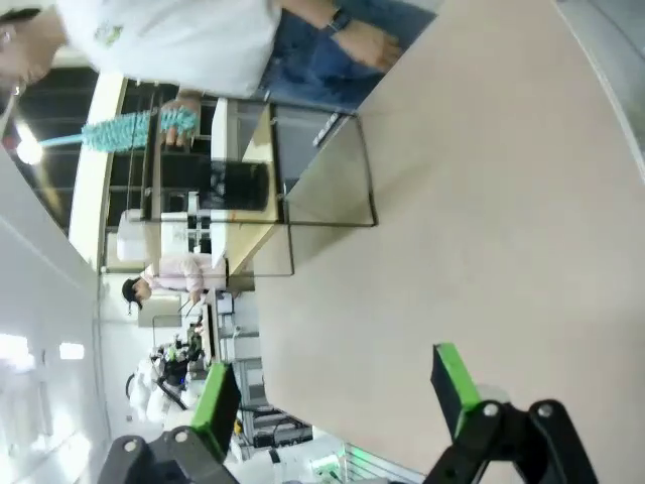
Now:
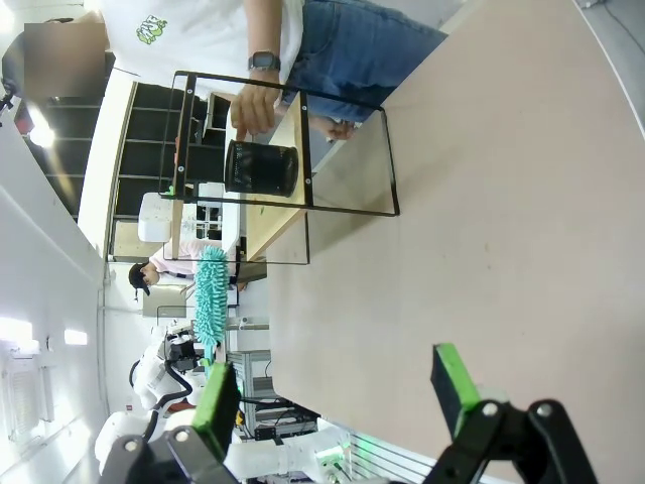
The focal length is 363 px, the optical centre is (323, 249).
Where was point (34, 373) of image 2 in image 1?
[32, 389]
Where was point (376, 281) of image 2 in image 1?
[357, 293]
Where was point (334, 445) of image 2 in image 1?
[329, 453]
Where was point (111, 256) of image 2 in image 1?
[104, 268]
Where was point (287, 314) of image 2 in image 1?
[275, 324]
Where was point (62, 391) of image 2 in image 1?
[61, 406]
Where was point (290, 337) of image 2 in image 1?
[279, 347]
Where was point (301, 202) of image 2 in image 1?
[274, 217]
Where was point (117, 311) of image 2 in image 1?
[113, 322]
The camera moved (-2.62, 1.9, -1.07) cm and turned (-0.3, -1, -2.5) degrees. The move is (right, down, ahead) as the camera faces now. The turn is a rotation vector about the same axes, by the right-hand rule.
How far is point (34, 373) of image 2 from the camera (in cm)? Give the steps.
Match in image 1: (32, 389)
Lens distortion: too large to triangulate
Estimated depth ≈ 244.7 cm
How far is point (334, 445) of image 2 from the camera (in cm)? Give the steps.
Match in image 1: (329, 453)
Lens distortion: too large to triangulate
Estimated depth ≈ 98.1 cm
